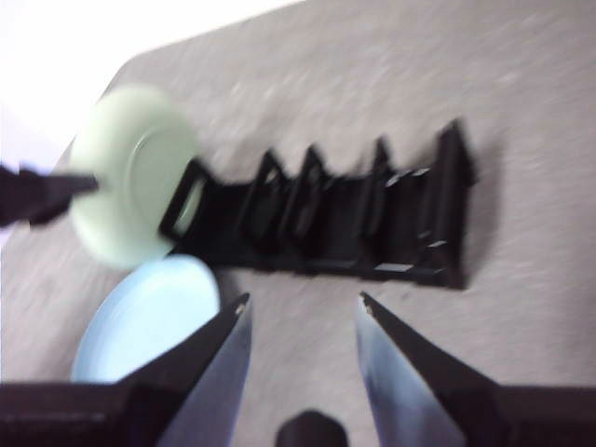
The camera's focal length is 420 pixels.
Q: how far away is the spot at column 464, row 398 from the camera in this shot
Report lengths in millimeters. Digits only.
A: 65
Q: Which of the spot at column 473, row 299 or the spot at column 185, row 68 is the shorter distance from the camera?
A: spot at column 473, row 299
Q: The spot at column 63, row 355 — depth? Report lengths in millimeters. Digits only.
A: 542
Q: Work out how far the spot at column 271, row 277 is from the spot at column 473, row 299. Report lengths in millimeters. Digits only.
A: 202
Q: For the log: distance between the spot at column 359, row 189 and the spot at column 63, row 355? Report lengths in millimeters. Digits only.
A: 434
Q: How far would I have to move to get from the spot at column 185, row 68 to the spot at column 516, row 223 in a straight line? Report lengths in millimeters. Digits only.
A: 680
